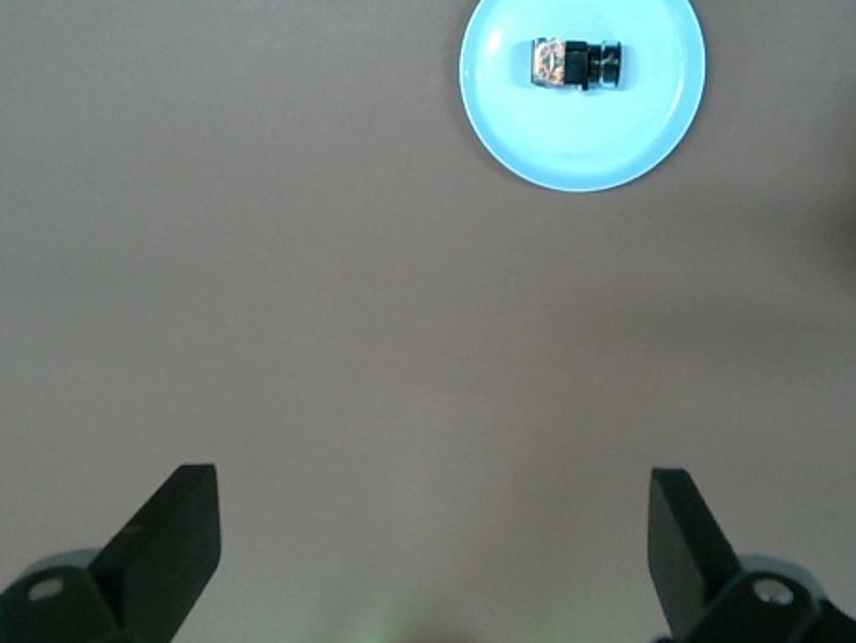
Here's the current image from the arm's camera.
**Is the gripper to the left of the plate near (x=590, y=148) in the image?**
yes

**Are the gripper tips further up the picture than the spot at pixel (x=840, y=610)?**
yes

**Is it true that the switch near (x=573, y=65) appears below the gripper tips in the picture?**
no

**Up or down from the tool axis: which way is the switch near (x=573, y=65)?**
up

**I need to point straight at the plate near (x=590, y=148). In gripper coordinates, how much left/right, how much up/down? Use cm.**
right 9.6 centimeters, up 9.1 centimeters

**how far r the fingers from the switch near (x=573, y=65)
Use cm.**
42.9 centimeters

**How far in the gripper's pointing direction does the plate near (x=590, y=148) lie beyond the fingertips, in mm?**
423 millimeters

